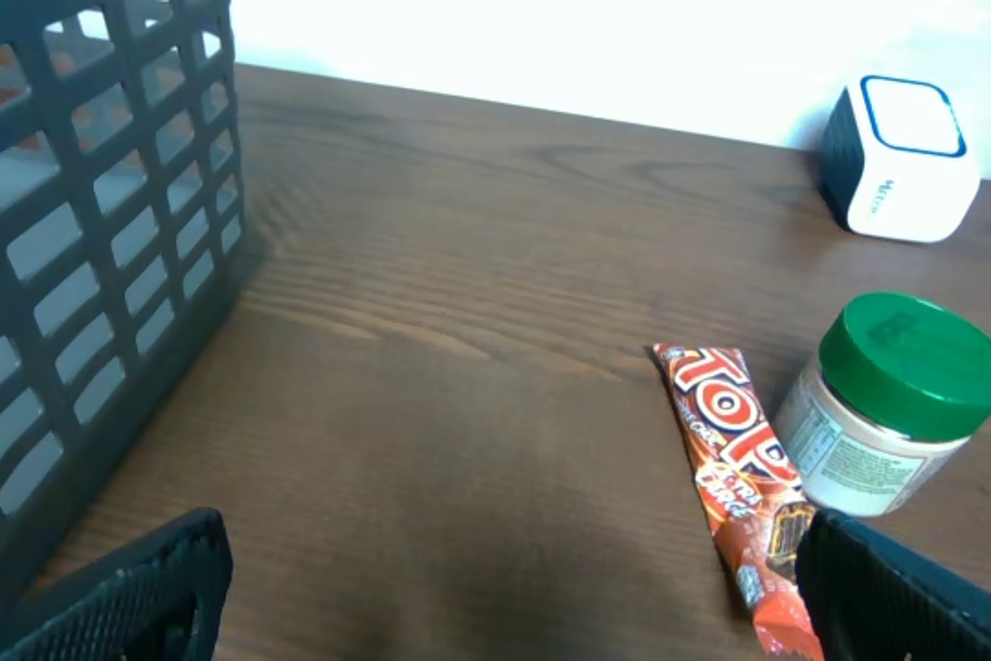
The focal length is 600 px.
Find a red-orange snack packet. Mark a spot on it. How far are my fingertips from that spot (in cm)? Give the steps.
Where the fingertips would meet: pixel (501, 542), depth ≈ 9.5 cm
Red-orange snack packet: pixel (747, 480), depth ≈ 25.9 cm
Ahead = object depth - fingertip depth = 25.9 - 9.5 = 16.4 cm
Right of the fingertips ≈ 10.6 cm
Down from the fingertips ≈ 3.1 cm
Distance = √(ahead² + right² + down²) = √(16.4² + 10.6² + 3.1²) = 19.8 cm
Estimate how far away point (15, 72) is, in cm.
15.3
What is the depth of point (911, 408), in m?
0.23
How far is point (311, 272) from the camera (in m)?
0.36
